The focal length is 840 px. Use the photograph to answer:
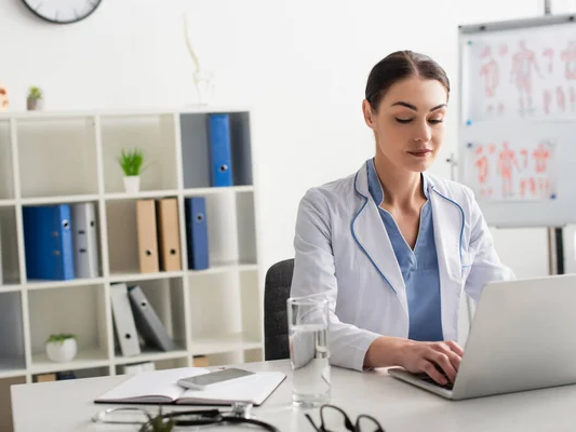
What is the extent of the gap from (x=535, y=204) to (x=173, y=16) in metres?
1.65

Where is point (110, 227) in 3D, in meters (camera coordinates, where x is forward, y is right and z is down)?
(3.38, -0.71, 0.05)

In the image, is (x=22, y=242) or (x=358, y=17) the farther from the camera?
(x=358, y=17)

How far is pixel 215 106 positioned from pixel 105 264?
0.74 metres

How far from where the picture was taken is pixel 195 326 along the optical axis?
350 cm

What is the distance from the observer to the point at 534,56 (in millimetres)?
3353

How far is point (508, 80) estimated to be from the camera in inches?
133

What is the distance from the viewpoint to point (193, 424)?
123 cm

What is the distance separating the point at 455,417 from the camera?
4.01 ft

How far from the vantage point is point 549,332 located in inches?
50.6

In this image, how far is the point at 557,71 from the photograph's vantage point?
3320 millimetres

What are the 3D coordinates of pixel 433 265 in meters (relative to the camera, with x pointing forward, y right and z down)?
(1.87, 0.33, 0.11)

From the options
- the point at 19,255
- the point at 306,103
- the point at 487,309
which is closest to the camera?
the point at 487,309

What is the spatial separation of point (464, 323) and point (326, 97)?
121 cm

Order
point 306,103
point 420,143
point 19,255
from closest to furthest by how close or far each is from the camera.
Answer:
point 420,143
point 19,255
point 306,103

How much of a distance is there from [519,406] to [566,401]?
88 mm

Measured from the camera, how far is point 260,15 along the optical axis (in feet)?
11.6

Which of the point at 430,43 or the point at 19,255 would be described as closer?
the point at 19,255

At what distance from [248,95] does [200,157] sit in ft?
1.39

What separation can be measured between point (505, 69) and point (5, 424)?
2.40 metres

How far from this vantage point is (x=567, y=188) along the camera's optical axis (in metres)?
3.31

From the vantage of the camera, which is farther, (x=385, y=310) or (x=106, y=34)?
(x=106, y=34)

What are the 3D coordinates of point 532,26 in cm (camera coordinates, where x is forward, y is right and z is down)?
(336, 98, -76)
